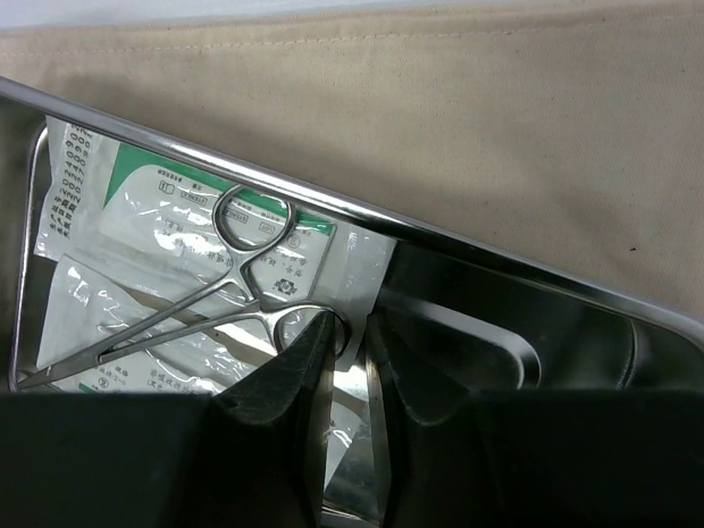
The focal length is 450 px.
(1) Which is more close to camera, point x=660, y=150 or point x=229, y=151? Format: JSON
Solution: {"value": "point x=660, y=150"}
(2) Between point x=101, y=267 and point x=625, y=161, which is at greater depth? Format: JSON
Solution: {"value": "point x=101, y=267"}
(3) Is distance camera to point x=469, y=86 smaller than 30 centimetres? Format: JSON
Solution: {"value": true}
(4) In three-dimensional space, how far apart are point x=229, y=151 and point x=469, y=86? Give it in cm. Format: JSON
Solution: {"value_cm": 7.9}
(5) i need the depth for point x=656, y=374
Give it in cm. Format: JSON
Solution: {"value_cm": 13.7}
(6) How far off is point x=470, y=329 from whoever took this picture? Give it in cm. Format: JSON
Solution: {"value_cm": 14.8}
